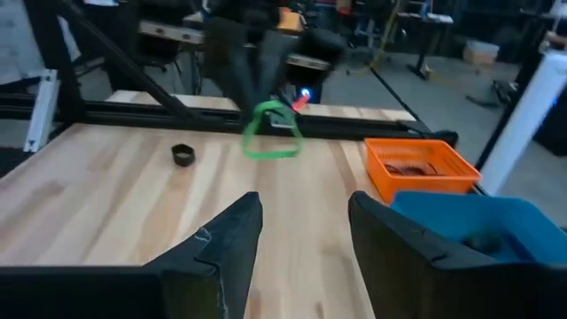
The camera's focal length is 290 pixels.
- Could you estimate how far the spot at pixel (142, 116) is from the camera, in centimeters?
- 58.5 centimeters
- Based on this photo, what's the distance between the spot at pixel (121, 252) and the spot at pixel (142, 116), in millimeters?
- 337 millimeters
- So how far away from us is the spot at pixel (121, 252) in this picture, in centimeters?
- 32.8 centimeters
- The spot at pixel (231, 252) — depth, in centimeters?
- 6.4 centimeters
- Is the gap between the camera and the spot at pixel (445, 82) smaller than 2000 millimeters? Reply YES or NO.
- NO
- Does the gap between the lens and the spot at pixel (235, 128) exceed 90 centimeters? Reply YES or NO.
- NO
